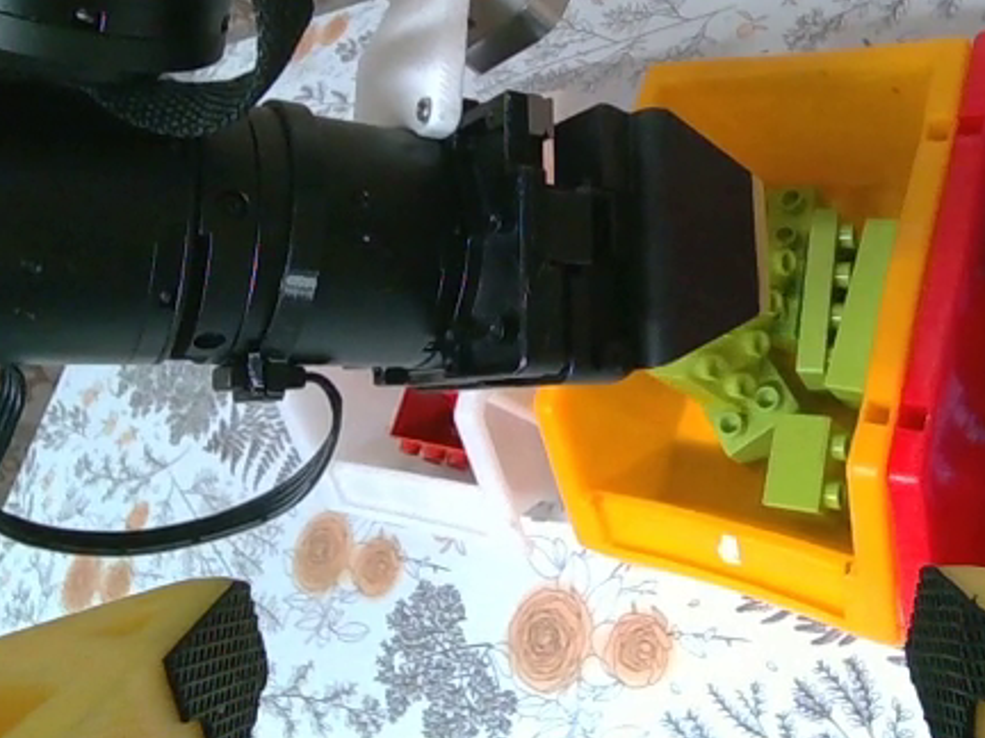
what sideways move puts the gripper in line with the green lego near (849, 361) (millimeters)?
For the green lego near (849, 361): 92 millimeters right.
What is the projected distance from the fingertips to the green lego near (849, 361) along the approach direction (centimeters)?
The green lego near (849, 361) is 19 centimeters ahead.
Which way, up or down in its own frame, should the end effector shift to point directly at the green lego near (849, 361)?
You'd move down.
